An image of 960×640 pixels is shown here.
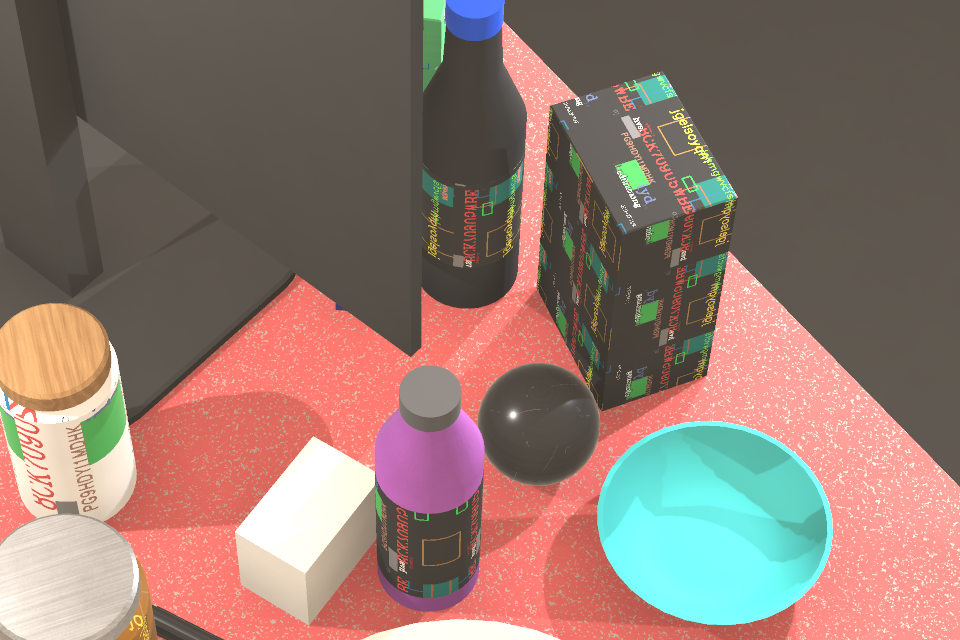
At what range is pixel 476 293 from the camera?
1.406 m

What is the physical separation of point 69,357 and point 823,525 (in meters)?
0.406

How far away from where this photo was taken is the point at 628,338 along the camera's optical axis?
132.6cm

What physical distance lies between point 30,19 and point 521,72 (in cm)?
39.2

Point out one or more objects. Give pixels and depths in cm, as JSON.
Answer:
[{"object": "bottle", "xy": [472, 162], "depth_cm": 130.7}, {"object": "bowl", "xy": [715, 523], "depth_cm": 133.4}]

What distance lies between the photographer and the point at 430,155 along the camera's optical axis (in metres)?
1.317

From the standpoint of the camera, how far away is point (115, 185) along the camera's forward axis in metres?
1.450

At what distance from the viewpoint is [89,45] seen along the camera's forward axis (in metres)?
1.238

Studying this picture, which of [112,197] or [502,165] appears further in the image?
[112,197]

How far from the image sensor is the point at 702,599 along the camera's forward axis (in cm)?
130.5

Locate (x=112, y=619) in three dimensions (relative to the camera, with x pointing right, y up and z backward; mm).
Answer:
(-168, -137, -1124)

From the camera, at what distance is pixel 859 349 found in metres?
2.509

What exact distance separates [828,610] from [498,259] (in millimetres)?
269

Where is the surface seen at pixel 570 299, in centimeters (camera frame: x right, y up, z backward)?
(5.0, 1.1, -136.6)

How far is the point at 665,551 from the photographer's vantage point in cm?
132.3

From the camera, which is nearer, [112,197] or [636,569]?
[636,569]

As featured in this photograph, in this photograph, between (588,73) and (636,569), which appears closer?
(636,569)

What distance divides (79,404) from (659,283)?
1.010 ft
